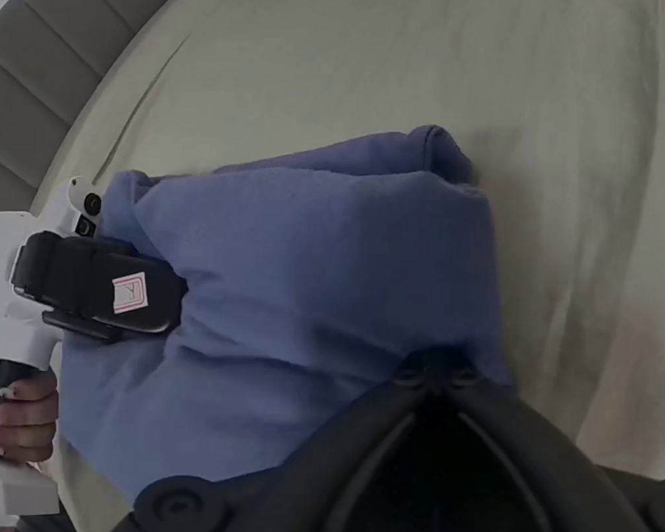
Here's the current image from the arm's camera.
Can you tell if the spot at (597, 352) is more than 4.1 cm away from the camera?
A: No
B: Yes
-> B
Now determine: the spot at (570, 351) or the spot at (235, 114), which is farther from the camera?
A: the spot at (570, 351)
B: the spot at (235, 114)
-> B
How long would a straight line from the spot at (522, 447) to the spot at (235, 114) be?
A: 33 cm
B: 23 cm
-> B
